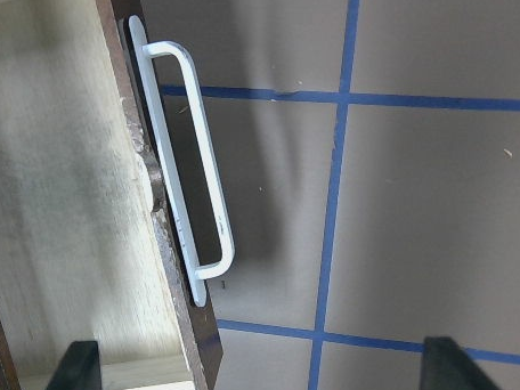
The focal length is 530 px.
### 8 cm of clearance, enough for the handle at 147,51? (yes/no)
yes

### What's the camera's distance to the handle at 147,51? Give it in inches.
13.9 in

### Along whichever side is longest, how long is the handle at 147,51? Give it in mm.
162 mm

